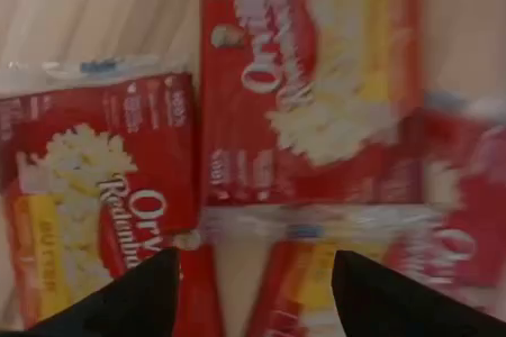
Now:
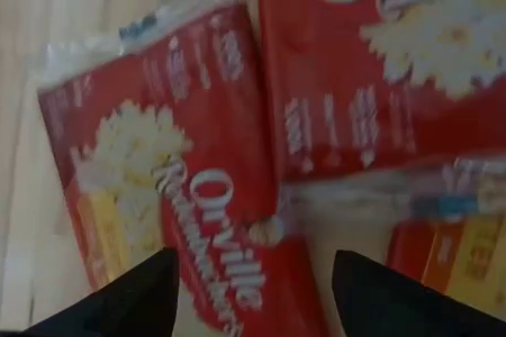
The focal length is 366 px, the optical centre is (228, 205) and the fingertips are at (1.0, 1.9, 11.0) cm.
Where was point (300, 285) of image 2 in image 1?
[207, 282]
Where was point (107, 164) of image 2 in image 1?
[54, 172]
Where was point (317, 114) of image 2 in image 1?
[233, 162]
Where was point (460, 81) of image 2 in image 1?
[319, 156]
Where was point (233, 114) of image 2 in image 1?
[173, 151]
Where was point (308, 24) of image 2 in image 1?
[234, 101]
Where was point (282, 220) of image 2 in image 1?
[200, 233]
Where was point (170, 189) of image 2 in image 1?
[111, 200]
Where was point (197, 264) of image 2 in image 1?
[127, 262]
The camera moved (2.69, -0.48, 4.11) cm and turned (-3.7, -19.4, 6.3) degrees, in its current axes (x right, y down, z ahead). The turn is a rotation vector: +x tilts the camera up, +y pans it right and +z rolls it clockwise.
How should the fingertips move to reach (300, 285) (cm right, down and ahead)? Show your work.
Same point in image 1: (207, 282)
Lens distortion: small
Without the rotation = (207, 282) rotated by (3.7, 19.4, -6.3) degrees = (341, 255)
Shift in x = 341 − 300 = 41 px
Pixels from centre = 341 − 228 = 113 px
Depth = (focal length × move right − pixels from centre × move ahead) / shift = (366 × 2.69 − 113 × 4.11) / 41 = (984.54 − 464.43) / 41 = 520.11 / 41 = 12.7 cm
Right of the camera = (x − centre x) × depth / focal length = (300 − 228) × 12.7 / 366 = 2.5 cm
Down from the camera = (y − centre y) × depth / focal length = (285 − 205) × 12.7 / 366 = 2.8 cm
Offset = (right, down, depth) − fingertips = (2.5, 2.8, 12.7) − (1.0, 1.9, 11.0) = (1.5, 0.9, 1.7) cm
Is that point where the fingertips would close? maybe
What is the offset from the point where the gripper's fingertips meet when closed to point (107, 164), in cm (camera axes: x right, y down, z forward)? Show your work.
Same point in image 1: (54, 172)
Lens distortion: small
Without the rotation = (54, 172) rotated by (3.7, 19.4, -6.3) degrees = (185, 163)
Shift in x = 185 − 107 = 78 px
Pixels from centre = 185 − 228 = -43 px
Depth = (focal length × move right − pixels from centre × move ahead) / shift = (366 × 2.69 − (-43) × 4.11) / 78 = (984.54 − (-176.73)) / 78 = 1161.27 / 78 = 14.9 cm
Right of the camera = (x − centre x) × depth / focal length = (107 − 228) × 14.9 / 366 = -4.9 cm
Down from the camera = (y − centre y) × depth / focal length = (164 − 205) × 14.9 / 366 = -1.7 cm
Offset = (right, down, depth) − fingertips = (-4.9, -1.7, 14.9) − (1.0, 1.9, 11.0) = (-5.9, -3.6, 3.9) cm
Is that point where the fingertips would close? no
